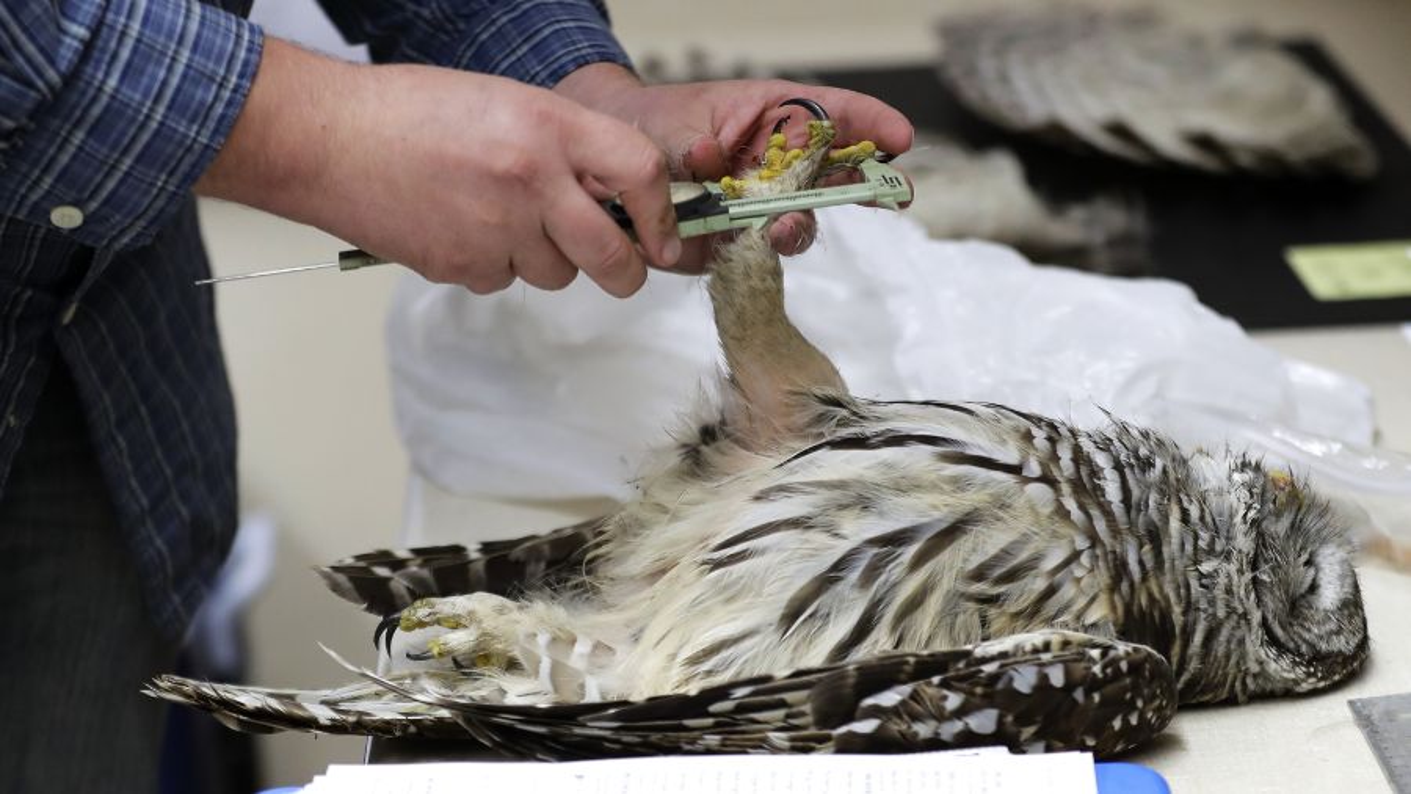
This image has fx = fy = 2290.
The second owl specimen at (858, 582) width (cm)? 21.5cm, roughly.
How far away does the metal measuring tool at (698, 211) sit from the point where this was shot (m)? 0.774m or so.
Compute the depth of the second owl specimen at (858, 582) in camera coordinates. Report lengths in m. Roughly 0.777m from the viewpoint.
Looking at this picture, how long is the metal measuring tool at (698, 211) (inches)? Around 9.5in, longest side.
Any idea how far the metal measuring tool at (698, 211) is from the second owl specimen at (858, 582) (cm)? Somewhere around 13.7cm.
